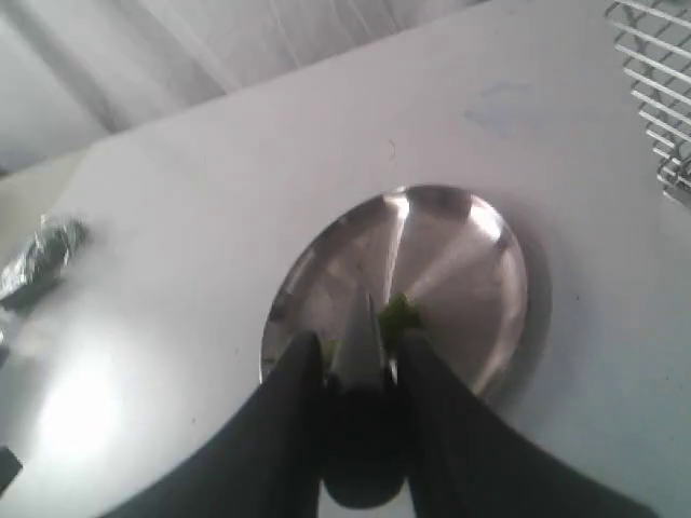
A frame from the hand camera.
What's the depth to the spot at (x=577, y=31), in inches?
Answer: 23.5 inches
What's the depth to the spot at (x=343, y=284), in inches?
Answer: 20.8 inches
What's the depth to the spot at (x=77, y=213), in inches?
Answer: 41.5 inches
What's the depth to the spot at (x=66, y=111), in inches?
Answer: 46.6 inches
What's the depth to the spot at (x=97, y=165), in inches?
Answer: 45.6 inches
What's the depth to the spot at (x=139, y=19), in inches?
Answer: 37.0 inches
